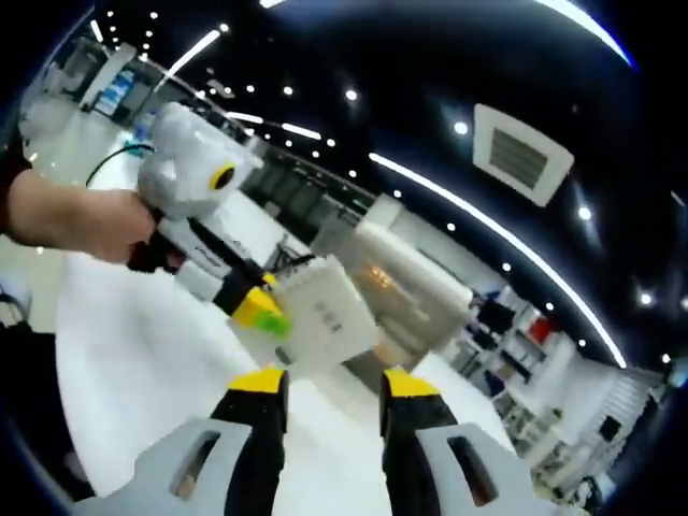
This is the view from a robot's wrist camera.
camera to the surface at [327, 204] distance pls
536.7 centimeters
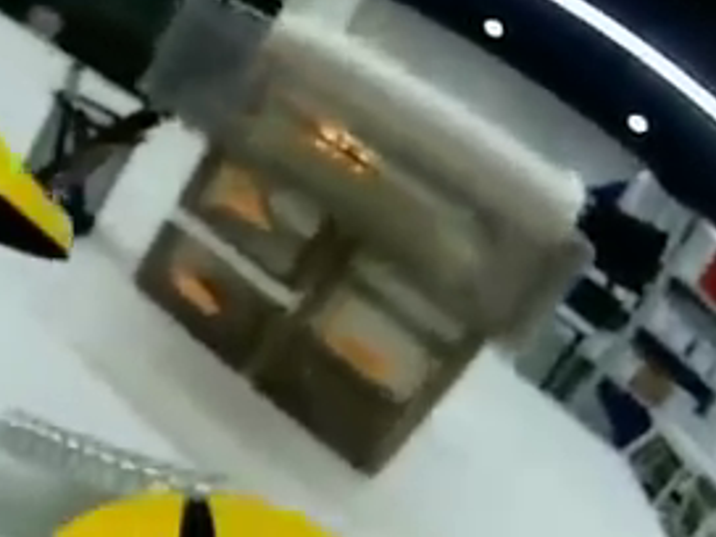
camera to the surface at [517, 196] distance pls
23.6 centimeters
